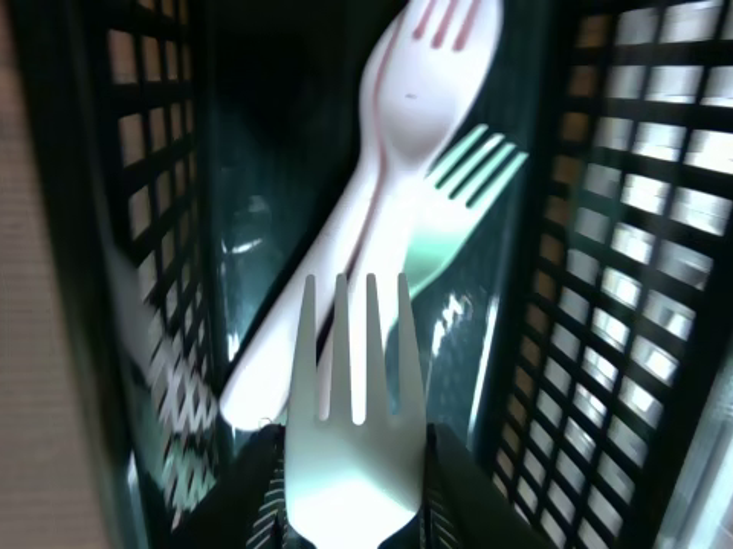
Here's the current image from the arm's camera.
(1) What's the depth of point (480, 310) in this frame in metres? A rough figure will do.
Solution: 0.18 meters
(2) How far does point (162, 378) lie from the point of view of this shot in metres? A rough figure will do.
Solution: 0.10 meters
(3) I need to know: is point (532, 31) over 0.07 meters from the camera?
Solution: Yes
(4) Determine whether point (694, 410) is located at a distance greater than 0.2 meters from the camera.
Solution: No
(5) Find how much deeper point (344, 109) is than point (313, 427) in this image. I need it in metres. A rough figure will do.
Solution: 0.06 meters
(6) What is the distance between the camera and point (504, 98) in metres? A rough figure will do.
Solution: 0.15 meters
